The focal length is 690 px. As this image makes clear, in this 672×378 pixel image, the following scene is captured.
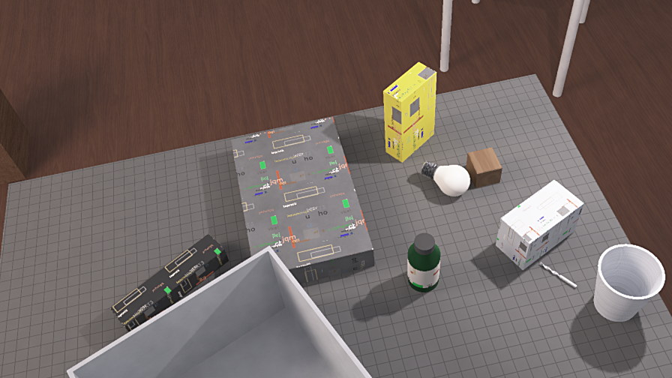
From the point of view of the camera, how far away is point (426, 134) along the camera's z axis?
4.090 feet

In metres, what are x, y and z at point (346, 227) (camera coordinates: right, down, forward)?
(0.017, 0.062, 1.099)

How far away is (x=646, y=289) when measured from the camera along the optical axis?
1000 millimetres

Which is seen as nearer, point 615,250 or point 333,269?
point 615,250

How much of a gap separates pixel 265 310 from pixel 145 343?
0.20 m

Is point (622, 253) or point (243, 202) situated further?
point (243, 202)

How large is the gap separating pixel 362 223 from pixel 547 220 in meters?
0.28

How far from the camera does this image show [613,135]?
211.5 cm

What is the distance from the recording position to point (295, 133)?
123.1 cm

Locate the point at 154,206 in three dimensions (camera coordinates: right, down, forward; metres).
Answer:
(-0.322, 0.031, 1.223)

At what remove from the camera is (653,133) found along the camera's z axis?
82.87 inches

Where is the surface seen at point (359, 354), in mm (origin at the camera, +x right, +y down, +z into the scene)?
(35, 245, 1023)

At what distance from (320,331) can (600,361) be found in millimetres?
407

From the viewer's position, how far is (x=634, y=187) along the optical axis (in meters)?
1.99

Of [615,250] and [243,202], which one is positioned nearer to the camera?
[615,250]

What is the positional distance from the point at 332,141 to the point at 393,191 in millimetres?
138

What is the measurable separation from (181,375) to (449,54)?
1678 mm

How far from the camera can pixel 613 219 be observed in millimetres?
1127

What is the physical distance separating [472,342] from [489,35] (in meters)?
1.64

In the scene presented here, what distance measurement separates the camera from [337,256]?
106.9 cm

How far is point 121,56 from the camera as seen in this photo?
2533 millimetres
